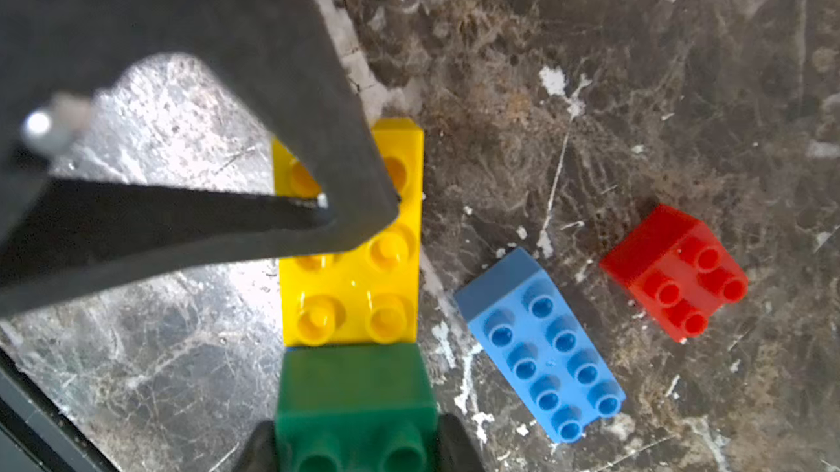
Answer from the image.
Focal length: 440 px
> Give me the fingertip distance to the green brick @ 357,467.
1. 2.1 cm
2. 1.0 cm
2.
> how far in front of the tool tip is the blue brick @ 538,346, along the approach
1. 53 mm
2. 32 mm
1.
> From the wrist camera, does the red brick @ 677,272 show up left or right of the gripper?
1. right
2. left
1.
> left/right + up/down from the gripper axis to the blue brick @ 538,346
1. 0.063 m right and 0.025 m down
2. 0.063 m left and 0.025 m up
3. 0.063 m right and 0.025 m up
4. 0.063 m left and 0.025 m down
1.
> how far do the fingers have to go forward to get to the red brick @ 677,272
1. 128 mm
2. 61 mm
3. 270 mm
2.
